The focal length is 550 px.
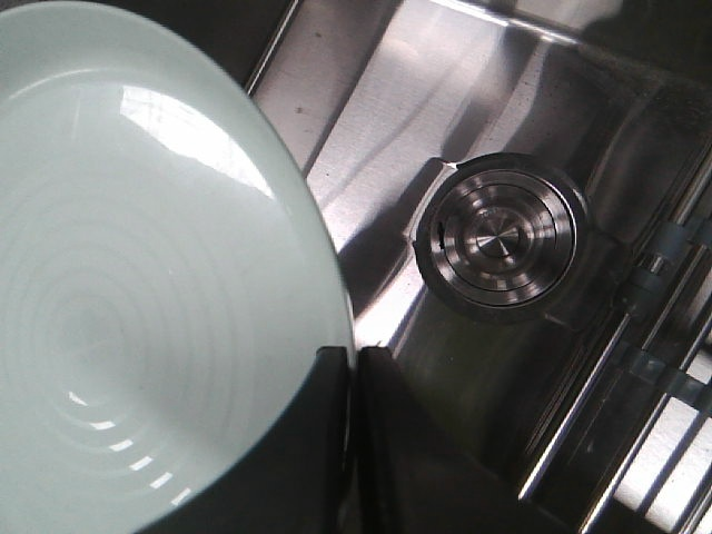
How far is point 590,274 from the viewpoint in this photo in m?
0.390

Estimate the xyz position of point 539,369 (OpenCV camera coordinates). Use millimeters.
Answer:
(130, 84, 391)

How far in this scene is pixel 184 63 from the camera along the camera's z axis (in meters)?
0.125

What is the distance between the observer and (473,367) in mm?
407

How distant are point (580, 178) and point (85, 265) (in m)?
0.351

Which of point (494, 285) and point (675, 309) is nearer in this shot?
point (675, 309)

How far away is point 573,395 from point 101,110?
0.349 metres

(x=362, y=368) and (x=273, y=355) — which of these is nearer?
(x=362, y=368)

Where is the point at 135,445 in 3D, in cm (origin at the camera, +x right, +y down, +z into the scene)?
(-5.8, 5.1, 14.4)

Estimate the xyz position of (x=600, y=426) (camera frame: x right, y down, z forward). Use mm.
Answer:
(161, 116, 364)

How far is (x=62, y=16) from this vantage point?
0.426 ft

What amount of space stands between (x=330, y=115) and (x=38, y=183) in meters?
0.357

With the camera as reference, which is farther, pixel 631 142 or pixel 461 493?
pixel 631 142

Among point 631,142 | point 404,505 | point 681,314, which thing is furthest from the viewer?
point 631,142

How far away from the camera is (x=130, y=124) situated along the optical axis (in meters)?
0.139

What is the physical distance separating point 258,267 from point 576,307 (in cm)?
31.5

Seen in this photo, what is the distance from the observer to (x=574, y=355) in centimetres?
38.2

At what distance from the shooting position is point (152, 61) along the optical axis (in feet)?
0.426

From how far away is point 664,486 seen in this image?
0.338 metres

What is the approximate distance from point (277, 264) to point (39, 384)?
81 millimetres

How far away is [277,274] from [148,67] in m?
0.058

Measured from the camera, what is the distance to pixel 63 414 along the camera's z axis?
0.151 m

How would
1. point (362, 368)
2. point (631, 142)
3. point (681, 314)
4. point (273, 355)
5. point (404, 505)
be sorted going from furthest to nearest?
point (631, 142)
point (681, 314)
point (273, 355)
point (362, 368)
point (404, 505)
